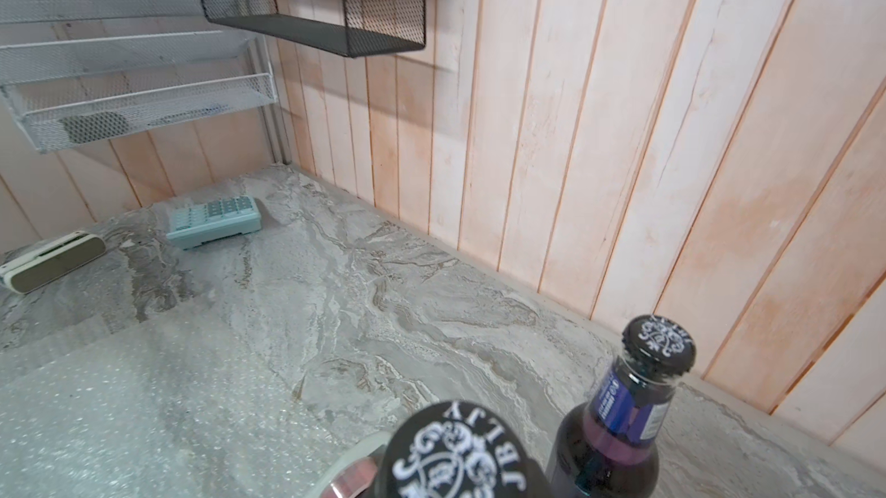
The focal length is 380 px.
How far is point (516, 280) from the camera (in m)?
0.53
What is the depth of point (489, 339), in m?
0.45
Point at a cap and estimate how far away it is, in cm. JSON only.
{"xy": [454, 468], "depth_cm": 6.6}
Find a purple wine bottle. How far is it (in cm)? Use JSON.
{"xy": [604, 459], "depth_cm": 18.6}
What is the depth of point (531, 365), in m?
0.42
